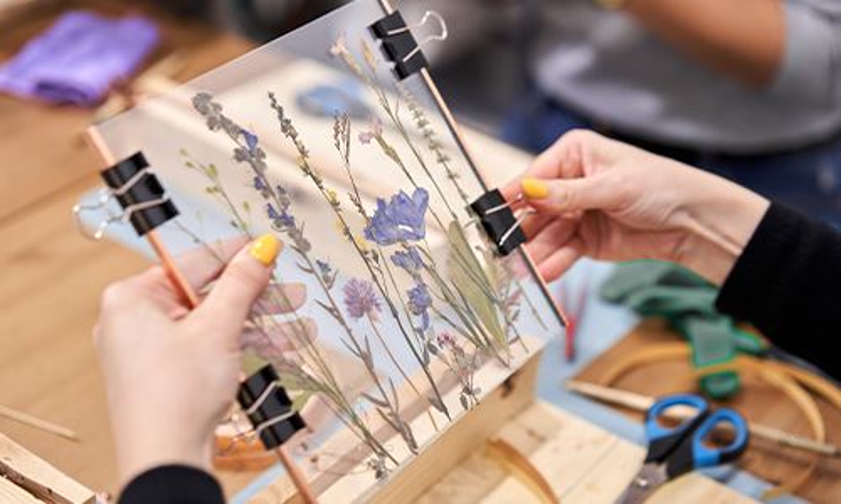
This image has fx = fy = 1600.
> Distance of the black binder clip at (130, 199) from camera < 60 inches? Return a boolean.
True
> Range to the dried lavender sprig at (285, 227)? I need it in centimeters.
98.7 centimeters
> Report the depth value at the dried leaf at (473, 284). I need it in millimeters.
1049 millimeters
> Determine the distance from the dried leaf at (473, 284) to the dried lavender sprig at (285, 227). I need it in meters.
0.139 meters
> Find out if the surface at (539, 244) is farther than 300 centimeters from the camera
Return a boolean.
False
